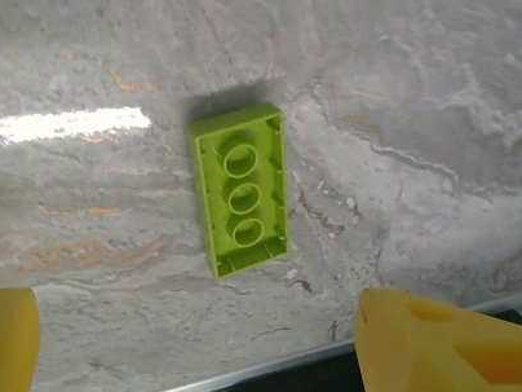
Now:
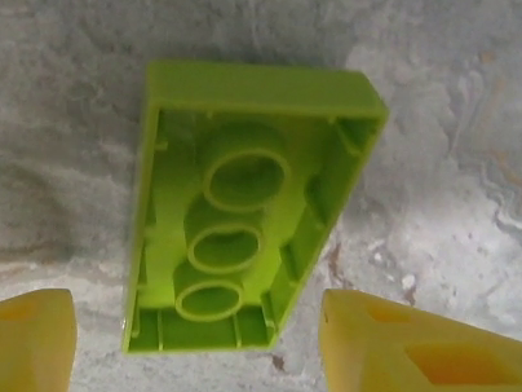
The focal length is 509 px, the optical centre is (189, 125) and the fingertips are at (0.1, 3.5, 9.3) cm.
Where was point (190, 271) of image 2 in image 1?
[233, 216]
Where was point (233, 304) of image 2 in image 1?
[260, 232]
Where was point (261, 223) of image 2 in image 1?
[255, 179]
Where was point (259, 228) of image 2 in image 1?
[255, 183]
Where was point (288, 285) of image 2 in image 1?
[280, 209]
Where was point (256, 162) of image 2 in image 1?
[242, 151]
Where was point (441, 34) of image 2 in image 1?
[295, 75]
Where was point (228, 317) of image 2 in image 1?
[260, 243]
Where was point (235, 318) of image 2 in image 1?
[265, 245]
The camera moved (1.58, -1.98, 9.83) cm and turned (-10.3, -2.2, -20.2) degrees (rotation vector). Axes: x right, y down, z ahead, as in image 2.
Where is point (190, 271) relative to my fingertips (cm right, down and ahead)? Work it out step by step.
Same point in image 1: (233, 216)
Lens distortion: small
With the camera's turn undone = (233, 216) rotated by (10.3, 2.2, 20.2) degrees = (234, 138)
Disparity in y = 138 - 271 = -133 px
Pixels from centre = 138 - 125 = 13 px
Depth = (focal length × move down - pixels from centre × move ahead) / disparity = (509 × (-1.98) - 13 × 9.83) / (-133) = (-1007.82 - 127.79) / (-133) = -1135.61 / (-133) = 8.5 cm
Right of the camera = (x - centre x) × depth / focal length = (190 - 189) × 8.5 / 509 = 0.0 cm
Down from the camera = (y - centre y) × depth / focal length = (271 - 125) × 8.5 / 509 = 2.4 cm
From the fingertips = (right, down, depth) - fingertips = (0.0, 2.4, 8.5) - (0.1, 3.5, 9.3) = (-0.1, -1.1, -0.8) cm
Between the fingers? maybe
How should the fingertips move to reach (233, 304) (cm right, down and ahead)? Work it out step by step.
Same point in image 1: (260, 232)
Lens distortion: small
With the camera's turn undone = (260, 232) rotated by (10.3, 2.2, 20.2) degrees = (253, 162)
Disparity in y = 162 - 304 = -142 px
Pixels from centre = 162 - 125 = 37 px
Depth = (focal length × move down - pixels from centre × move ahead) / disparity = (509 × (-1.98) - 37 × 9.83) / (-142) = (-1007.82 - 363.71) / (-142) = -1371.53 / (-142) = 9.7 cm
Right of the camera = (x - centre x) × depth / focal length = (233 - 189) × 9.7 / 509 = 0.8 cm
Down from the camera = (y - centre y) × depth / focal length = (304 - 125) × 9.7 / 509 = 3.4 cm
From the fingertips = (right, down, depth) - fingertips = (0.8, 3.4, 9.7) - (0.1, 3.5, 9.3) = (0.7, -0.1, 0.4) cm
Between the fingers? yes
